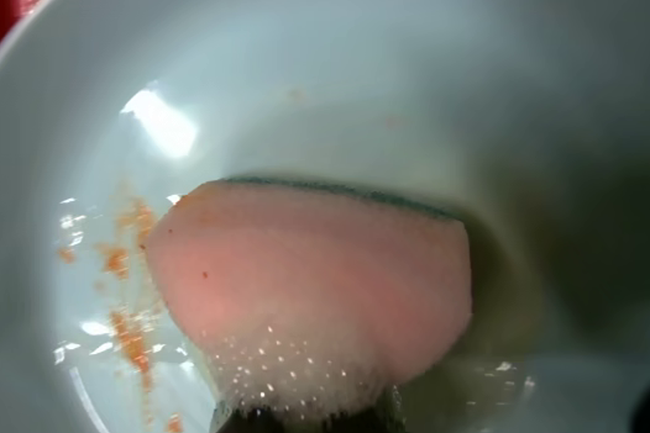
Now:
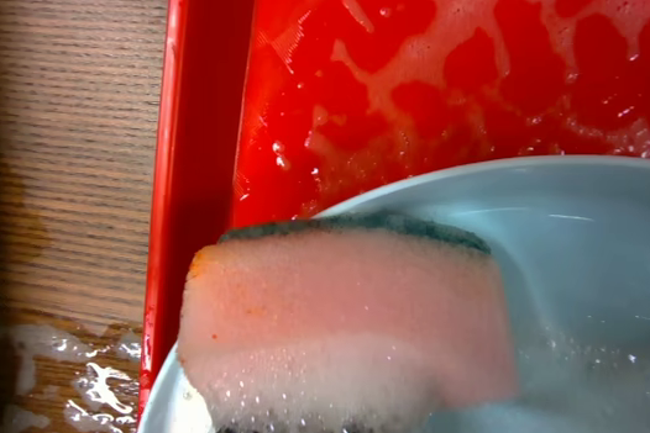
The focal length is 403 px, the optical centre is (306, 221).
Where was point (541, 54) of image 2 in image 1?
out of view
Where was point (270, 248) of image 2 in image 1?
moved
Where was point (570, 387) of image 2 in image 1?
[349, 167]
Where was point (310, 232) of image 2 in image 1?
moved
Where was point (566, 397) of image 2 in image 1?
[347, 178]
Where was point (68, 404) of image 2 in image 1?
out of view
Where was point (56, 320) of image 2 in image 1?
out of view
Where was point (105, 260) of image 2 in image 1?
out of view
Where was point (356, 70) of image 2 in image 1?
out of view
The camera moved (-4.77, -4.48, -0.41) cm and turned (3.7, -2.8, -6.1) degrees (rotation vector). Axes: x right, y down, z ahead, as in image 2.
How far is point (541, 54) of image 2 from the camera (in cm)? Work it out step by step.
Same point in image 1: out of view, so can't triangulate
Depth by eye: about 8.6 cm
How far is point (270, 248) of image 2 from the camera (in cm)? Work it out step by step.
Same point in image 1: it moved, so can't triangulate
Depth by eye: about 6.9 cm
